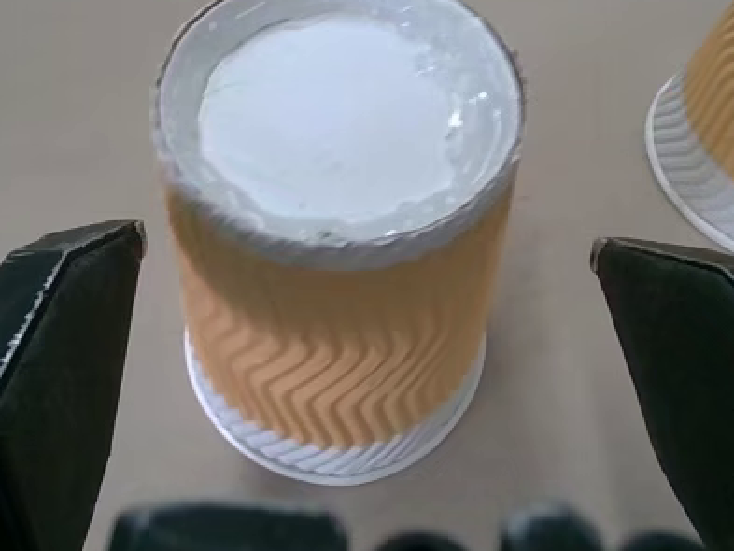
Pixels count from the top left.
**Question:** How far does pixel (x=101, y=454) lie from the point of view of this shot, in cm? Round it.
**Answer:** 8 centimetres

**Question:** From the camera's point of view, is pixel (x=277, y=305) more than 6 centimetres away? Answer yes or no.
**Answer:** Yes

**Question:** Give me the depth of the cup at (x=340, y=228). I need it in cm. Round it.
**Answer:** 10 centimetres

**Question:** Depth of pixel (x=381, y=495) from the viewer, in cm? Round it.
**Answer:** 16 centimetres

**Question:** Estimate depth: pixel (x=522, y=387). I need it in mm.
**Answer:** 173 millimetres

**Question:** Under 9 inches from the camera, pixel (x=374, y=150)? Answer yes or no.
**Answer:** Yes

